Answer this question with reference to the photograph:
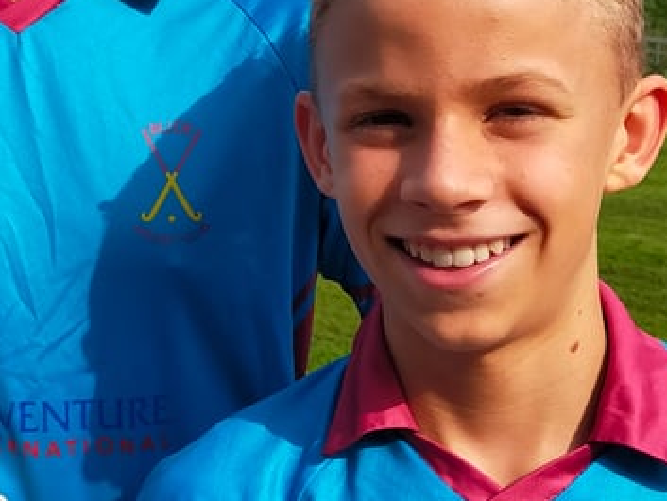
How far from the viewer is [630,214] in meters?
11.9

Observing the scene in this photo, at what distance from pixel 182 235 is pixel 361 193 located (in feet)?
0.92

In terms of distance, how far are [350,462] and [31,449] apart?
418mm

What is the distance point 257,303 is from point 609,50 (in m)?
0.55

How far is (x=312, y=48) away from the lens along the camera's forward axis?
67.9 inches

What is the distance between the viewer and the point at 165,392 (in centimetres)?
175

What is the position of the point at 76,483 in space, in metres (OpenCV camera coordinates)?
(-0.33, 0.30, 1.74)

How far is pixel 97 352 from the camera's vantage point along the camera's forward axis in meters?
1.73

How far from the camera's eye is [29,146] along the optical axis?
1715 millimetres

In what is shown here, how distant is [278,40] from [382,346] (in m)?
0.44

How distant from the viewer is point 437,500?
161 cm

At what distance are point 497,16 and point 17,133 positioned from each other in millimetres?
625

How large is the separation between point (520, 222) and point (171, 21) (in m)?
0.56

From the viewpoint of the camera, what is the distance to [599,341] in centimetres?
178

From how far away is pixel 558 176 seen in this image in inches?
62.6

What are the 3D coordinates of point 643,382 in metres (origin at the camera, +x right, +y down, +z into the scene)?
(0.38, 0.16, 1.70)

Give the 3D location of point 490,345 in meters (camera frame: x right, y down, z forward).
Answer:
(0.19, 0.11, 1.64)

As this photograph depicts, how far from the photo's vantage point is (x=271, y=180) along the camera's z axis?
1801 millimetres
